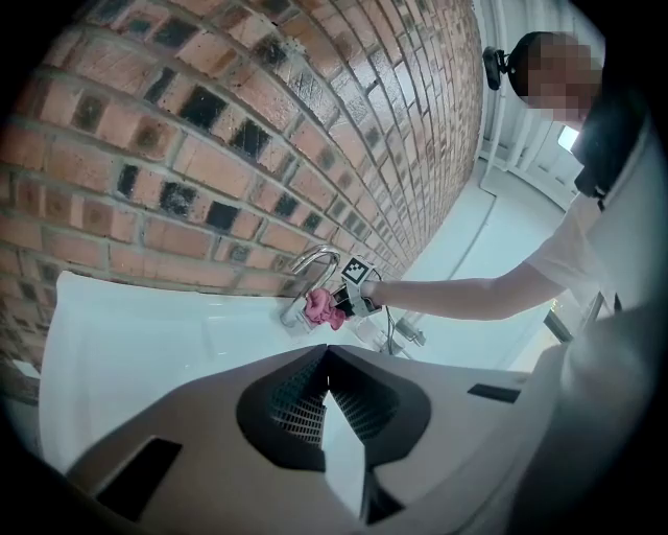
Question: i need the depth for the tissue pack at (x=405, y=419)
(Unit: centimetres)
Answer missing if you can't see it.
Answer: missing

